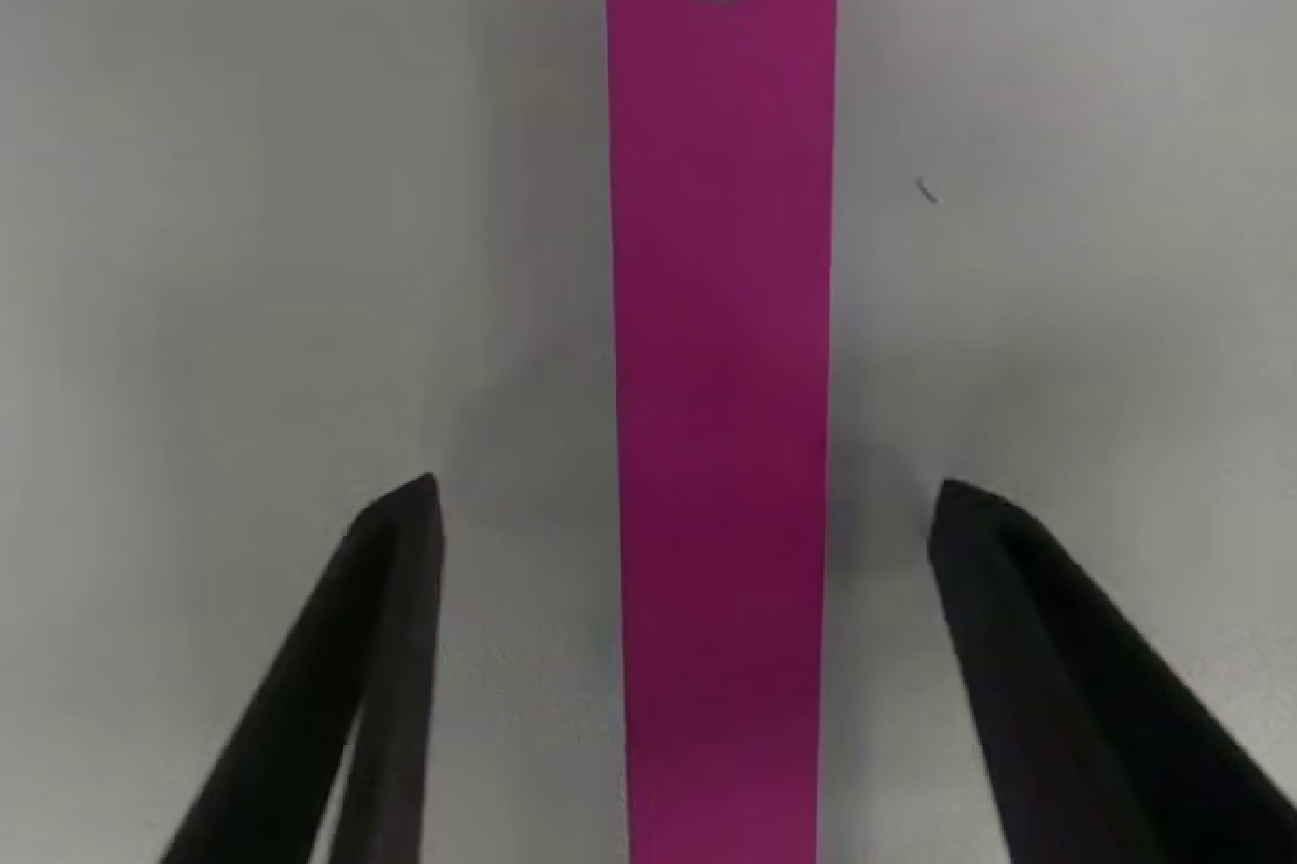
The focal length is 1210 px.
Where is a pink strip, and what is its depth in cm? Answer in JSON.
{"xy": [719, 64], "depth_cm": 10.3}
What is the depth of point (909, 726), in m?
0.136
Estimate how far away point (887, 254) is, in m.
0.123
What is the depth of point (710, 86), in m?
0.104
